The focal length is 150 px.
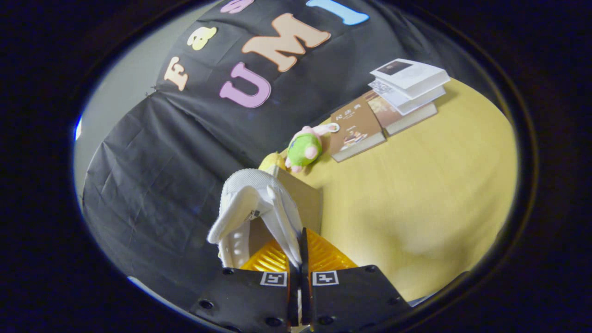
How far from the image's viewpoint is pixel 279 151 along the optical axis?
3.630 feet

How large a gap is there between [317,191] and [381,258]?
0.26 meters

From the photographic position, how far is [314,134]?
0.51m

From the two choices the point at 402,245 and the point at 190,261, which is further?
the point at 190,261

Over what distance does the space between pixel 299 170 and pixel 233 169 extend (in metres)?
0.72

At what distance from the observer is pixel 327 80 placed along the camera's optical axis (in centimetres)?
62.5

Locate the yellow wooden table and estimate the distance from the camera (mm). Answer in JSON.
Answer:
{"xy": [416, 199], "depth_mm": 218}

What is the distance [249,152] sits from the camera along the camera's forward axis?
3.817 feet

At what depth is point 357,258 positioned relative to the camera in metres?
0.23

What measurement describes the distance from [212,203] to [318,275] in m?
1.01

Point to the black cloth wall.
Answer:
(152, 175)

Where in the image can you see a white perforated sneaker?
[252, 208]

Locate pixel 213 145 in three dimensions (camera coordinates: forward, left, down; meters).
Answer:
(0.981, 0.637, -0.224)

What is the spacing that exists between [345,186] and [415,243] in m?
0.24

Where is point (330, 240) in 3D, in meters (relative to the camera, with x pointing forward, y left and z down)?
(0.301, -0.068, 0.174)

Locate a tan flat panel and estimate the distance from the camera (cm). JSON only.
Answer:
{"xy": [305, 199], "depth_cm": 35.6}

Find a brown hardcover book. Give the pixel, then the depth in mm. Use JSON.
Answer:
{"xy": [355, 132], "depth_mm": 402}

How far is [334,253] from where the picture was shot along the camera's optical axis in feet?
0.31

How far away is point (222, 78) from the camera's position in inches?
25.84

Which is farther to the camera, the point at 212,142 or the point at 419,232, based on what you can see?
the point at 212,142

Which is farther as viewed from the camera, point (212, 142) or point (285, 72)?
point (212, 142)

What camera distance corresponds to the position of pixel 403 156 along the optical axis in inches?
11.17
